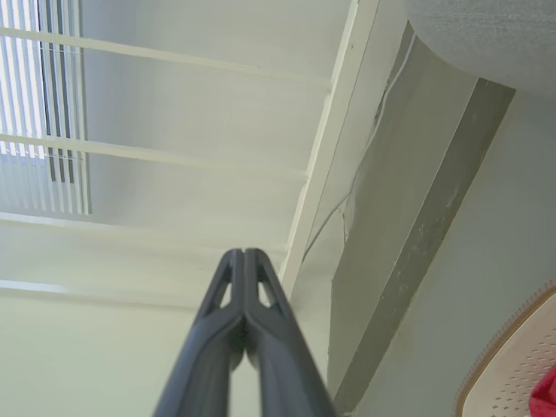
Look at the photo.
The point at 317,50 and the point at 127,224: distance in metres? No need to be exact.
roughly 0.69 m

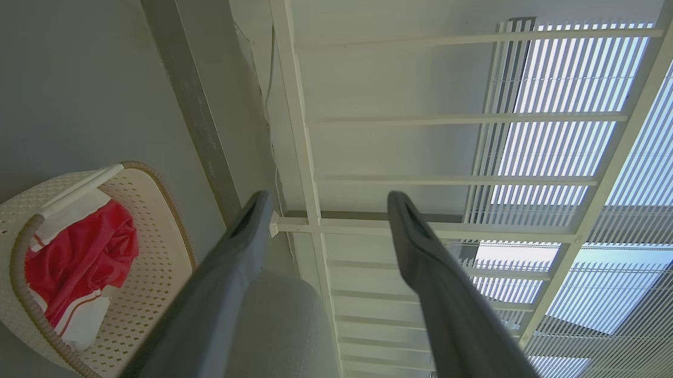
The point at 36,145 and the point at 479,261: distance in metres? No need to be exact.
roughly 1.26 m

